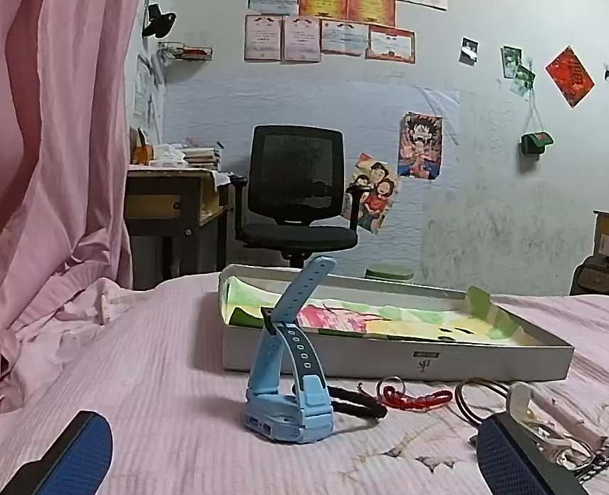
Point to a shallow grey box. (395, 361)
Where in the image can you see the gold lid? Gold lid not visible.
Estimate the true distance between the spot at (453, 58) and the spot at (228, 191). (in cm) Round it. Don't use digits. One hundred forty-nine centimetres.
